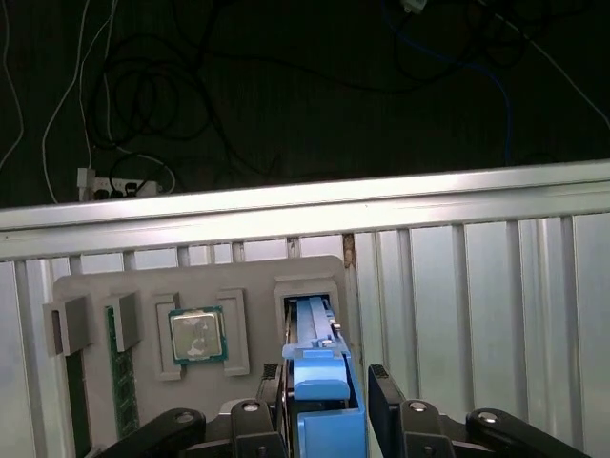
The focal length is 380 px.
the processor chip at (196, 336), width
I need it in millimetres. It's about 36 millimeters across.
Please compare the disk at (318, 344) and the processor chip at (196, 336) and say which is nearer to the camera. That would be the disk.
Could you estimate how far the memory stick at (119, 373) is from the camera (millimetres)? About 248 millimeters from the camera.
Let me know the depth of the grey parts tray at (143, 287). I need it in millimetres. 262 millimeters from the camera.
